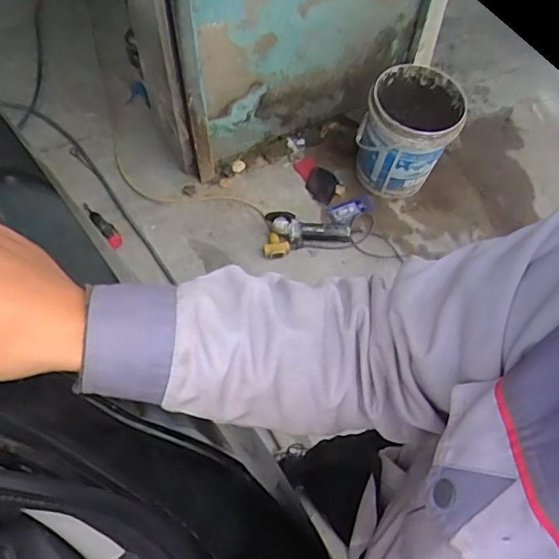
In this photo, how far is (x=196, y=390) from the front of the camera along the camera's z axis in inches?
13.67

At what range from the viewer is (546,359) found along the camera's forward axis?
0.26 metres

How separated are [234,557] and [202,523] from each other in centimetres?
6.8

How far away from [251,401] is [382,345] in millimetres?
96

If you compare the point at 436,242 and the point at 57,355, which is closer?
the point at 57,355

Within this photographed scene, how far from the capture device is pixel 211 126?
1694 millimetres

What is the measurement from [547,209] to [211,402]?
5.926 ft

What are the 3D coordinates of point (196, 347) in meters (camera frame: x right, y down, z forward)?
(-0.052, 0.043, 0.336)

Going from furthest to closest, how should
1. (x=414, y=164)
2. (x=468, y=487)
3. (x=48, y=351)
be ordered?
(x=414, y=164), (x=48, y=351), (x=468, y=487)

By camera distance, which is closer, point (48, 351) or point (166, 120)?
point (48, 351)

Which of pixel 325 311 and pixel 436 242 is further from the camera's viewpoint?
pixel 436 242

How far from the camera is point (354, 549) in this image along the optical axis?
0.48m

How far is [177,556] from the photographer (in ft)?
1.71

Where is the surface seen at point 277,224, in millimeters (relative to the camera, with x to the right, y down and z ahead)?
(-5, -174, 1679)

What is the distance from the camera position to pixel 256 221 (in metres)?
1.75

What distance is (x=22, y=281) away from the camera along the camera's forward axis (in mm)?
317

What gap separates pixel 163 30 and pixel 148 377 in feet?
4.22

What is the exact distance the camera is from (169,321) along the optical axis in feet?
1.10

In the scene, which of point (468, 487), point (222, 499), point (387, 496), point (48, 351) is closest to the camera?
point (468, 487)

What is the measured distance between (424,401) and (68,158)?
1.74 meters

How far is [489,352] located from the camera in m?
0.30

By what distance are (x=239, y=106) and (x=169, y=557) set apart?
1382 millimetres

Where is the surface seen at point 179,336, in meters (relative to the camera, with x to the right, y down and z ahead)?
(-0.063, 0.036, 0.334)
